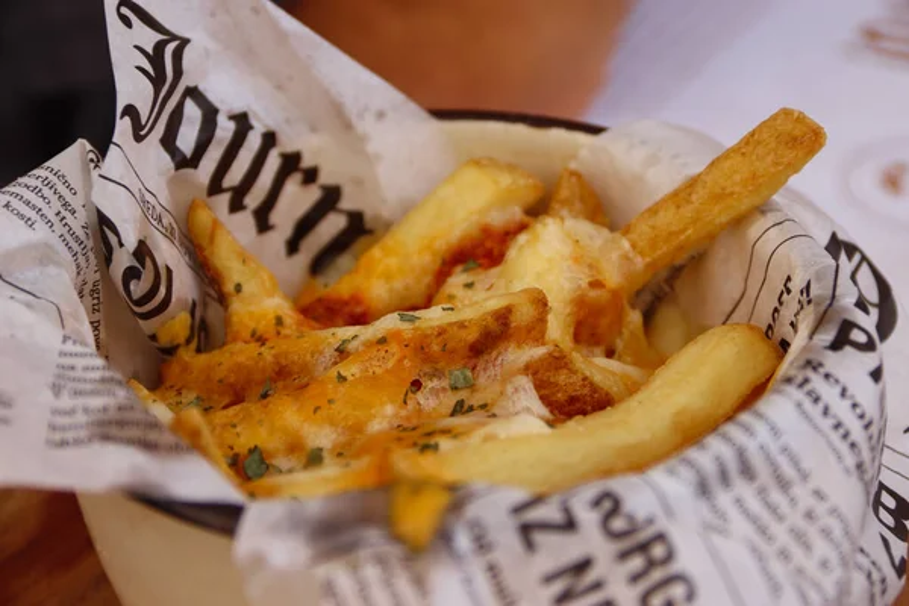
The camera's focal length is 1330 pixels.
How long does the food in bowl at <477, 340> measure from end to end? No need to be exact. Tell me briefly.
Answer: 13 cm.
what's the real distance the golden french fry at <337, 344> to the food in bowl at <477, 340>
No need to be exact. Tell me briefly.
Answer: They're about 3 cm apart.
